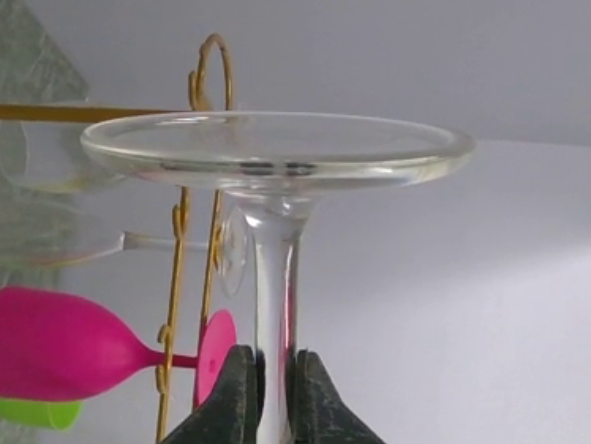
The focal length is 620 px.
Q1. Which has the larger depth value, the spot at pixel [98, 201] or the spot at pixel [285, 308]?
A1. spot at pixel [98, 201]

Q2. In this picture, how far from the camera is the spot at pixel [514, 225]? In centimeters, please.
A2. 98.1

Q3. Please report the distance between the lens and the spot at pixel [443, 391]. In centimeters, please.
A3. 91.6

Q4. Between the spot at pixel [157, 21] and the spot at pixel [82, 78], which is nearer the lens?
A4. spot at pixel [157, 21]

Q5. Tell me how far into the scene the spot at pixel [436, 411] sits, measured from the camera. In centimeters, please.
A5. 90.9

